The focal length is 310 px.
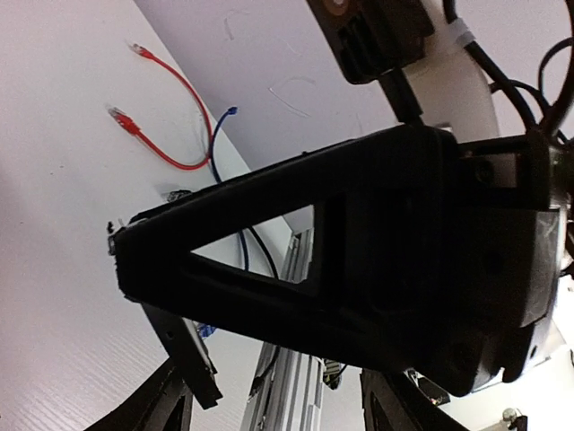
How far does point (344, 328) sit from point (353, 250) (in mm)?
19

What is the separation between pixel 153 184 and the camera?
13.25 inches

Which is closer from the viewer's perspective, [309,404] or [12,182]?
[12,182]

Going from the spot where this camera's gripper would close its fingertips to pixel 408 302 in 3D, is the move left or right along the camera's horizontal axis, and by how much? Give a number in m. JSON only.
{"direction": "right", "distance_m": 0.032}

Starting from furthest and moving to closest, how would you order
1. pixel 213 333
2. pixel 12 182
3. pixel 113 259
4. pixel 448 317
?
pixel 213 333
pixel 113 259
pixel 12 182
pixel 448 317

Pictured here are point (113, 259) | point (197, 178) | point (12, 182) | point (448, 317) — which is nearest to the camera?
point (448, 317)

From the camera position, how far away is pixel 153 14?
1.609ft

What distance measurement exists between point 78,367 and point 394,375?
0.707 ft

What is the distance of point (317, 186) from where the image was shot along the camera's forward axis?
6.5 centimetres

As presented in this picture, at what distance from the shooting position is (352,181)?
6.5 centimetres

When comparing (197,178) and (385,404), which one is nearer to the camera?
(385,404)

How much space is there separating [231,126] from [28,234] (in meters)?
0.450

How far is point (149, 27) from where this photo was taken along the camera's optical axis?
18.49 inches

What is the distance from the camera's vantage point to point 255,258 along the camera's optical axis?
458 millimetres

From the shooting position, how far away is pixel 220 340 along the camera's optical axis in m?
0.316

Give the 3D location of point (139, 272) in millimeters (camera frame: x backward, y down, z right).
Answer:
(-61, 14, -30)

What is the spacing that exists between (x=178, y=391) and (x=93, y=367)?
6.50 inches

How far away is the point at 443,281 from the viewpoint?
0.212ft

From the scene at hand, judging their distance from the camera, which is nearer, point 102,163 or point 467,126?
point 467,126

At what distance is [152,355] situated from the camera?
23.4 centimetres

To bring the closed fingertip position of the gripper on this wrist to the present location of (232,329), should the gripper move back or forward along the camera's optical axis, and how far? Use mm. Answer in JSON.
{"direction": "back", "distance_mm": 27}

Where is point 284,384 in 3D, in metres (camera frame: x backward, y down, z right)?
(-0.360, 0.231, 0.008)

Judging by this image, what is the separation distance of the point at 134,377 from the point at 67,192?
0.170 meters

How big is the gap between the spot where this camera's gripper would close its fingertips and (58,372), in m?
0.178

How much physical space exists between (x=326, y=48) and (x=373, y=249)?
0.526m

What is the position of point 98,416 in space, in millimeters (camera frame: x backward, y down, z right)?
(-162, 151, -133)

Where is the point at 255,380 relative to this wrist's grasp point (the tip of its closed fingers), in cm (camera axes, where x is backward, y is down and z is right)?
(-24.3, 15.6, -2.9)
